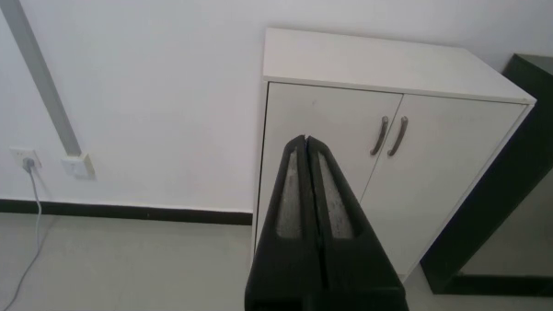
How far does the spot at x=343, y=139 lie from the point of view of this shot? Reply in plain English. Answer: The spot at x=343, y=139 appears at a camera distance of 597 millimeters.
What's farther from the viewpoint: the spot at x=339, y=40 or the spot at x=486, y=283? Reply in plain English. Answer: Between the spot at x=339, y=40 and the spot at x=486, y=283, the one lying at greater depth is the spot at x=486, y=283.
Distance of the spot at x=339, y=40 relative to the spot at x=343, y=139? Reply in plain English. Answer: Between the spot at x=343, y=139 and the spot at x=339, y=40, the distance is 260 millimeters.
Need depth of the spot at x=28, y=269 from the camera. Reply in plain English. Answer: The spot at x=28, y=269 is at a depth of 989 millimeters.
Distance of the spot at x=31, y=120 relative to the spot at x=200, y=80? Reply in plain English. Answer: In the real scene, the spot at x=200, y=80 and the spot at x=31, y=120 are separated by 529 millimeters, point to point.
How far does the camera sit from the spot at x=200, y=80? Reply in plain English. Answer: In this image, the depth of the spot at x=200, y=80 is roughly 821 millimeters.
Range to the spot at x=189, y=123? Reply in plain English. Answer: By my estimate, the spot at x=189, y=123 is 906 millimeters from the camera.
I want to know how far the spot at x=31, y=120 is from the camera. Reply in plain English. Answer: The distance between the camera and the spot at x=31, y=120 comes out to 892 millimeters.
